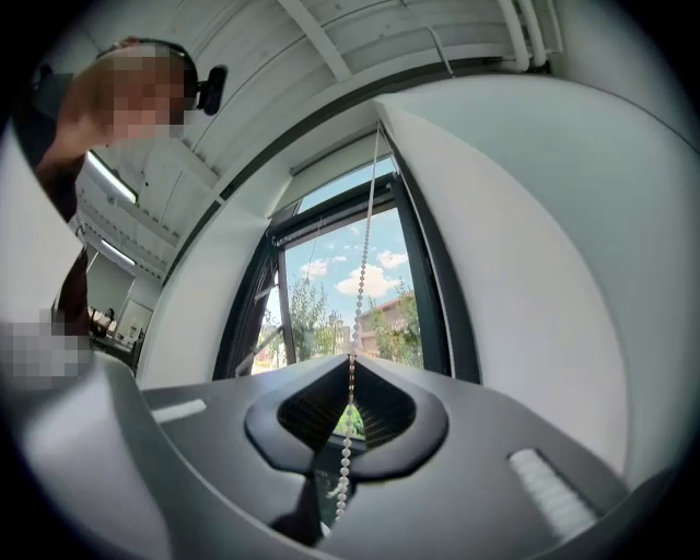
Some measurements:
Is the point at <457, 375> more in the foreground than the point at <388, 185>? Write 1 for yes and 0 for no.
1
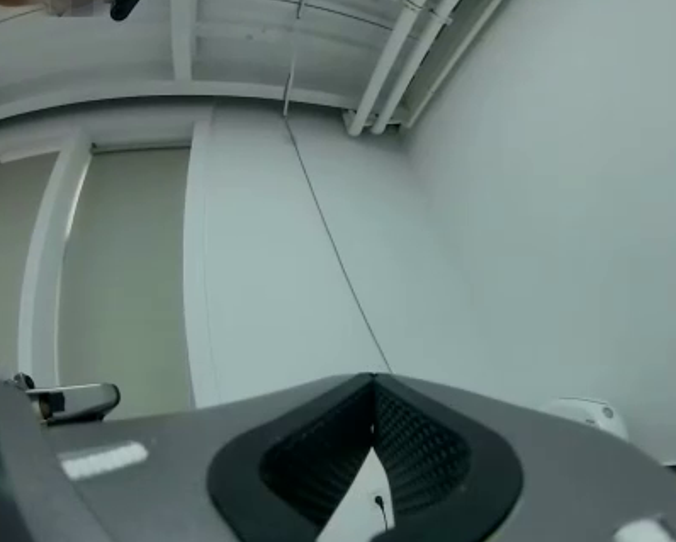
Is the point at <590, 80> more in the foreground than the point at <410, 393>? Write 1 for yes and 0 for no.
0
